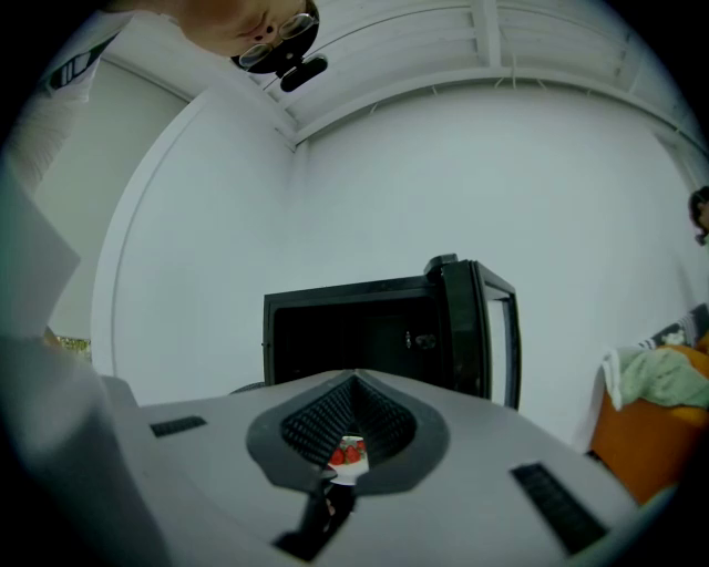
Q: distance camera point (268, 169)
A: ~1098 mm
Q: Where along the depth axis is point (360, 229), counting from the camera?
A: ~943 mm
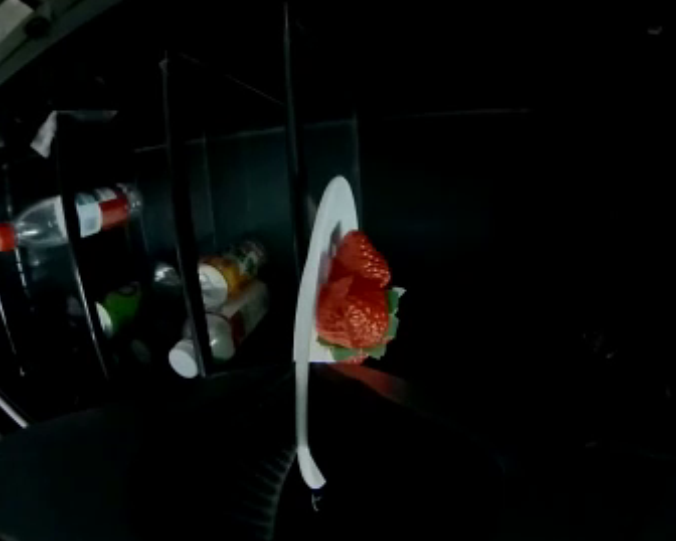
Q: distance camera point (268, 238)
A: ~412 mm
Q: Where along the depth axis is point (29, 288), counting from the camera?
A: ~409 mm
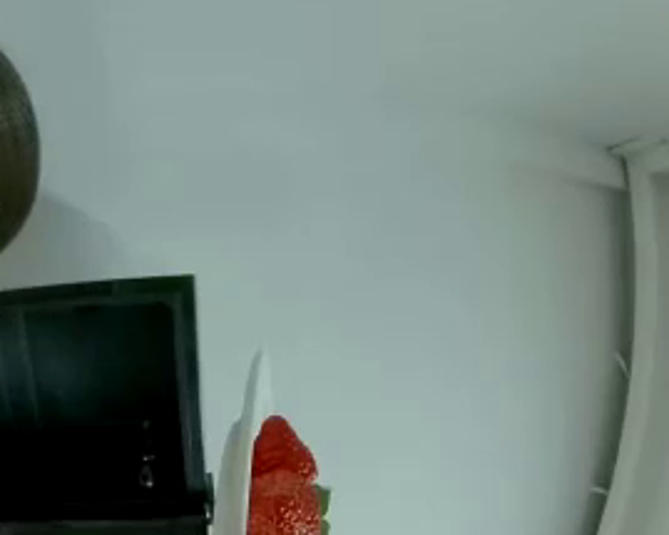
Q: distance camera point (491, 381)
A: ~1306 mm
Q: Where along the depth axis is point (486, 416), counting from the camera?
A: ~1291 mm
